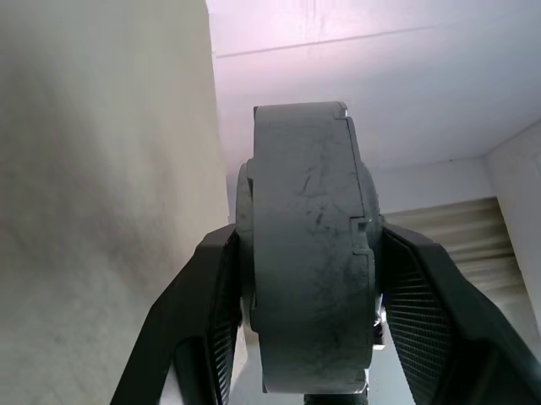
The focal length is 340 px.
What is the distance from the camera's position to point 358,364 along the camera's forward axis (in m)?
0.084

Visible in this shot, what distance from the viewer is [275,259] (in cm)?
7.9

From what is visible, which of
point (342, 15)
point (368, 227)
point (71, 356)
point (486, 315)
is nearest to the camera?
point (486, 315)

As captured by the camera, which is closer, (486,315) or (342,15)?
(486,315)

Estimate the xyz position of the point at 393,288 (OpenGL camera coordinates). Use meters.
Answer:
(0.031, -0.021, -0.083)

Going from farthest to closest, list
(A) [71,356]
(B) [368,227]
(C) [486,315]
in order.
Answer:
(A) [71,356]
(B) [368,227]
(C) [486,315]

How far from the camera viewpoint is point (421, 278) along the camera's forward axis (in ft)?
0.231

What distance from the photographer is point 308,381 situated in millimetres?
88

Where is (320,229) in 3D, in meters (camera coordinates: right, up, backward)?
(0.012, -0.006, -0.081)

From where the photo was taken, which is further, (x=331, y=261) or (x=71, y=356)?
(x=71, y=356)

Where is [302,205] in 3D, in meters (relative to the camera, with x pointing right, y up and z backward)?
(0.008, 0.000, -0.084)

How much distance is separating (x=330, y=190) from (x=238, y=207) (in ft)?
0.088

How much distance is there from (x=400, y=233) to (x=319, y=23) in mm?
986

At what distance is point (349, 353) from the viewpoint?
83 mm

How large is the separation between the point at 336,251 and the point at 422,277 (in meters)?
0.019

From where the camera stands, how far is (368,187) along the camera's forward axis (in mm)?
90

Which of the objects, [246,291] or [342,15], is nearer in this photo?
[246,291]

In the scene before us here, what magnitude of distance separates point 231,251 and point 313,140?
4.0 cm

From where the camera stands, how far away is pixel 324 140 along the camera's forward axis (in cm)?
9.7

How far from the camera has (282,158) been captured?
0.093 m

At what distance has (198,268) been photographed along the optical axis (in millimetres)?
74

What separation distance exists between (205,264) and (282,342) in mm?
28

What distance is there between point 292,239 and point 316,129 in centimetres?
3.7
